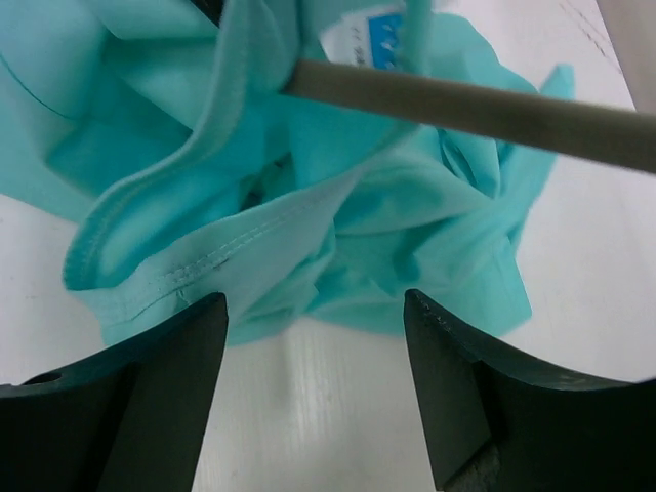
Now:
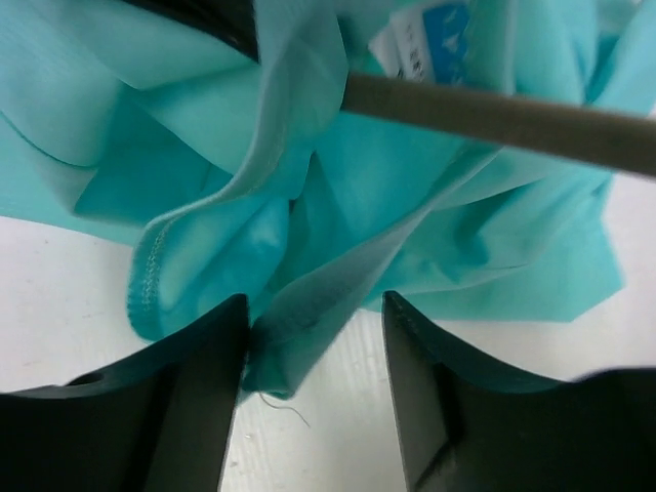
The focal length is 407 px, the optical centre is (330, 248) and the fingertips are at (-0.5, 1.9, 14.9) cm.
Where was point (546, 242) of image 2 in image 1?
[469, 270]
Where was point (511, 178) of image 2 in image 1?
[441, 209]
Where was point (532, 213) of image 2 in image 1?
[457, 244]
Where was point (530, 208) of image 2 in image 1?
[456, 240]
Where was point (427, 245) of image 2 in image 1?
[368, 265]
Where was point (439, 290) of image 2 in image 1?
[378, 302]
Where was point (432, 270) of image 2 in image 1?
[371, 284]
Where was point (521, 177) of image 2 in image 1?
[449, 209]
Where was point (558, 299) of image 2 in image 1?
[479, 320]
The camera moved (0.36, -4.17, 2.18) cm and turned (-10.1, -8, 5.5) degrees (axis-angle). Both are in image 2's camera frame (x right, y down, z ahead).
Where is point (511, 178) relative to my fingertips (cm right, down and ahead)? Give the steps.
In image 1: (441, 209)
Lens distortion: small
Corrected for the turn = (441, 209) rotated by (10.1, 8, -5.5) degrees = (502, 116)
Parallax in y = 116 − 178 = -62 px
Pixels from centre = 116 − 248 = -132 px
Depth = (focal length × move down − pixels from centre × move ahead) / parallax = (407 × (-4.17) − (-132) × 2.18) / (-62) = (-1697.19 − (-287.76)) / (-62) = -1409.43 / (-62) = 22.7 cm
Right of the camera = (x − centre x) × depth / focal length = (511 − 330) × 22.7 / 407 = 10.1 cm
Down from the camera = (y − centre y) × depth / focal length = (178 − 248) × 22.7 / 407 = -3.9 cm
From the fingertips = (right, down, depth) − fingertips = (10.1, -3.9, 22.7) − (-0.5, 1.9, 14.9) = (10.6, -5.8, 7.8) cm
Would the fingertips close on that exact spot? no
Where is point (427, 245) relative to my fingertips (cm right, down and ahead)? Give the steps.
In image 1: (368, 265)
Lens distortion: small
Corrected for the turn = (368, 265) rotated by (10.1, 8, -5.5) degrees = (425, 186)
Parallax in y = 186 − 245 = -59 px
Pixels from centre = 186 − 248 = -62 px
Depth = (focal length × move down − pixels from centre × move ahead) / parallax = (407 × (-4.17) − (-62) × 2.18) / (-59) = (-1697.19 − (-135.16)) / (-59) = -1562.03 / (-59) = 26.5 cm
Right of the camera = (x − centre x) × depth / focal length = (427 − 330) × 26.5 / 407 = 6.3 cm
Down from the camera = (y − centre y) × depth / focal length = (245 − 248) × 26.5 / 407 = -0.2 cm
From the fingertips = (right, down, depth) − fingertips = (6.3, -0.2, 26.5) − (-0.5, 1.9, 14.9) = (6.8, -2.1, 11.6) cm
Would the fingertips close on that exact spot? no
